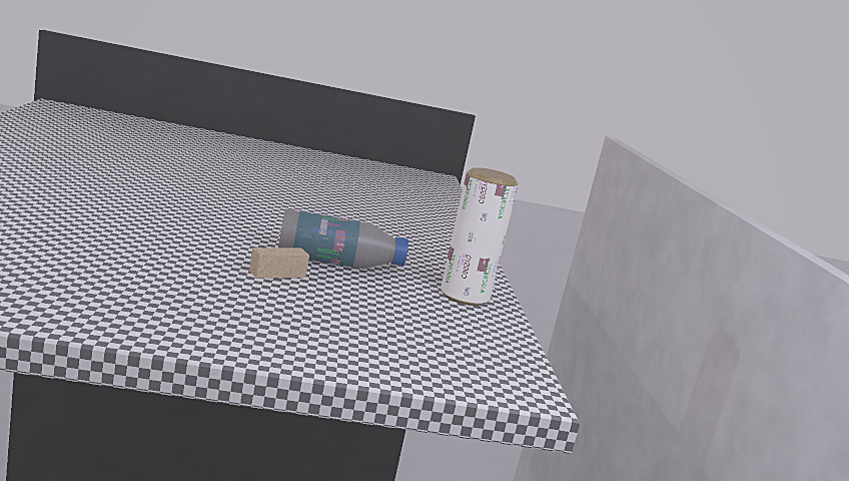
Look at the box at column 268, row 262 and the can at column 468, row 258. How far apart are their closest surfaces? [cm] about 14.1 centimetres
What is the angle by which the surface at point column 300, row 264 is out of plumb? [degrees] about 0 degrees
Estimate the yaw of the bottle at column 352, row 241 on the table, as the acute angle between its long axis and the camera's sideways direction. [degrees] about 5 degrees
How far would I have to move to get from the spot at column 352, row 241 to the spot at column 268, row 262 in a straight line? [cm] about 9.9 centimetres
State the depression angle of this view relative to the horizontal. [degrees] about 16 degrees
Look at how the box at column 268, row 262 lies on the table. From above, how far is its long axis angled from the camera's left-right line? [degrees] about 33 degrees
